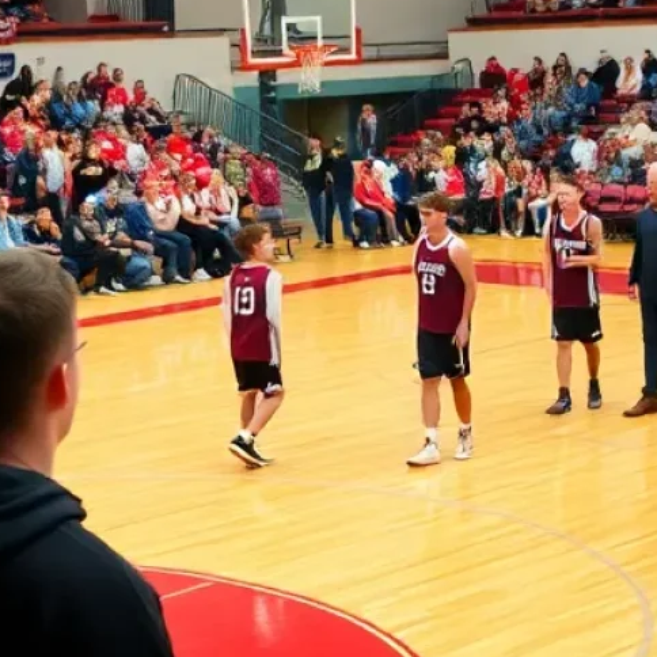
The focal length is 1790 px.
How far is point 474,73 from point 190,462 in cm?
2161

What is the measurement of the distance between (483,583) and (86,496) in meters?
3.06

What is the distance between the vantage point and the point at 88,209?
2176cm

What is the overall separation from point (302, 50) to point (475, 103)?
5.64m

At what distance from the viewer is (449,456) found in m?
12.3

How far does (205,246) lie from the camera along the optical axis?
2286 cm

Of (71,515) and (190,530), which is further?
(190,530)

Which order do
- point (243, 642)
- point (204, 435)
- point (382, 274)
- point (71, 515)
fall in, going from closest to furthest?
point (71, 515) < point (243, 642) < point (204, 435) < point (382, 274)

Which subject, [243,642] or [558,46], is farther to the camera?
[558,46]

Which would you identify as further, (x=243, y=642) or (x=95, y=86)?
(x=95, y=86)

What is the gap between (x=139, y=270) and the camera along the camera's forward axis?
71.4ft

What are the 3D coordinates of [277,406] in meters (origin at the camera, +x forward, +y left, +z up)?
(12.04, 0.34, -0.52)

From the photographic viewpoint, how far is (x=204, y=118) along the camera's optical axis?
28546 millimetres

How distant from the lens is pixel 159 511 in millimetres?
10867

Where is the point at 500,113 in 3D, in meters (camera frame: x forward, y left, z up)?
(29.27, -2.79, 3.51)

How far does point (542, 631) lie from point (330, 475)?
3.52 m

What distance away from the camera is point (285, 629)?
27.9 feet

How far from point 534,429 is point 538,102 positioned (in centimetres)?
1736

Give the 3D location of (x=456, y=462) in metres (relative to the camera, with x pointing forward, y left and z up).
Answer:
(12.10, -0.86, -0.89)

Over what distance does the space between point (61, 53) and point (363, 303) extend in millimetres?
9018

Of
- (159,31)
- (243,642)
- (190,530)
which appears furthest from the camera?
(159,31)

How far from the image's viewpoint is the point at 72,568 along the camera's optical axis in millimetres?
2156

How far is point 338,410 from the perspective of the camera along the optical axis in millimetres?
14054
